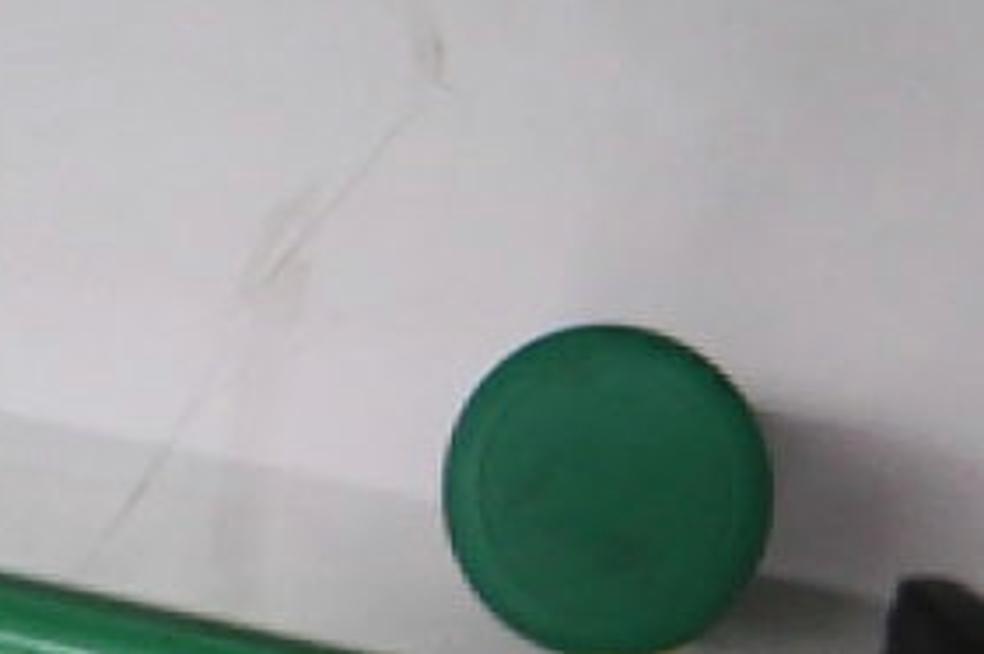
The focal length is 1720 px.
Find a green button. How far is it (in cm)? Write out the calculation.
Location: (611, 459)
Edges: (442, 491), (768, 491)
Apparent size = 768 - 442 = 326 px
Actual size ~ 3.8 cm
Distance from the camera = focal length * actual size / apparent size = 1720 * 3.8 / 326 = 20.0 cm
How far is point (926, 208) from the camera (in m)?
0.279
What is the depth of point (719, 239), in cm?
28.1
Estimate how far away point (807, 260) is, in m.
0.279
